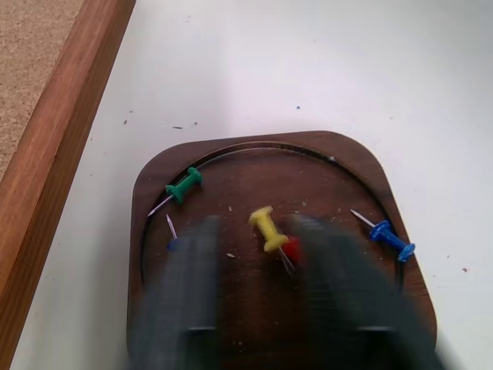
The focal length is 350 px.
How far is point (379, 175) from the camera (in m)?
0.123
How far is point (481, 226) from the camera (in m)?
0.126
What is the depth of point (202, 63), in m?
0.169
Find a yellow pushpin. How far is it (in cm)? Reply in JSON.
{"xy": [261, 219], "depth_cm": 11.4}
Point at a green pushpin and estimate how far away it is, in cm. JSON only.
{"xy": [176, 191], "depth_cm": 11.7}
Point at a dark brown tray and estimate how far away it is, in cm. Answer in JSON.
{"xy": [268, 365], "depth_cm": 8.6}
